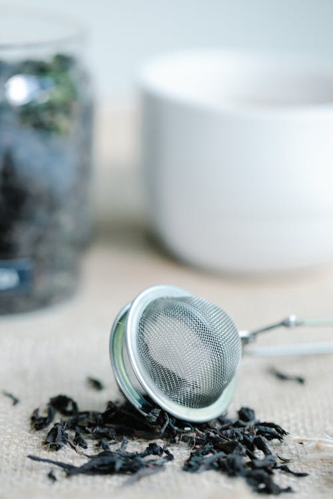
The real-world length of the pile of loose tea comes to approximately 9.7 cm.
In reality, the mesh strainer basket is 5.0 cm wide.
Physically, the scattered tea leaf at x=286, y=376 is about 1.5 cm in length.
